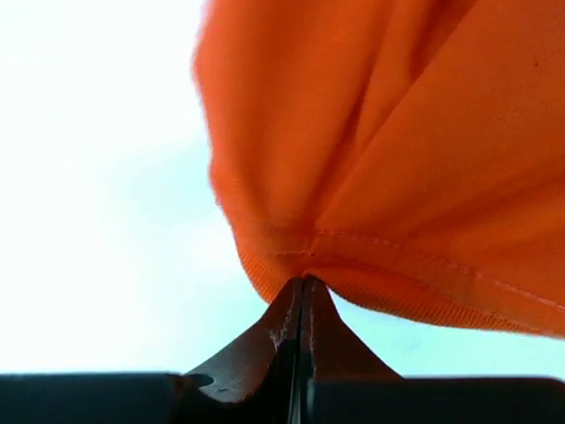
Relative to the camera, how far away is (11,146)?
180 millimetres

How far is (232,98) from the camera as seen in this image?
0.144m

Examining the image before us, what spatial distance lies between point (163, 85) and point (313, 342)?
0.315 ft

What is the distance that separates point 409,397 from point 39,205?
189 millimetres

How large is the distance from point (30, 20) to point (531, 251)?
166 mm

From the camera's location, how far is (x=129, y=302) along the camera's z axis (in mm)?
205

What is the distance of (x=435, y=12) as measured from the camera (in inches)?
4.85

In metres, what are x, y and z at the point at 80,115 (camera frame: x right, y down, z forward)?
(-0.066, -0.032, 0.166)

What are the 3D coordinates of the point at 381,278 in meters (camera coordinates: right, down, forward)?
(0.032, 0.021, 0.152)

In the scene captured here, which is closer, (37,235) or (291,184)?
(291,184)

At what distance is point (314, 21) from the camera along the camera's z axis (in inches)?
5.10

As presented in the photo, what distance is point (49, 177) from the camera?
183 mm

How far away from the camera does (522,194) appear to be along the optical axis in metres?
0.133

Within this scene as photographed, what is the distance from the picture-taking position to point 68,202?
0.187 metres

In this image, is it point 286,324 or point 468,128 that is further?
point 468,128

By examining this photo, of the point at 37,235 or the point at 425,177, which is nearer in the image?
the point at 425,177

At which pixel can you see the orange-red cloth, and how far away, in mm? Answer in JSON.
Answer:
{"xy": [444, 135], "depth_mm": 129}

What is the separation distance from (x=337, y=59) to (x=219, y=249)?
0.081 metres
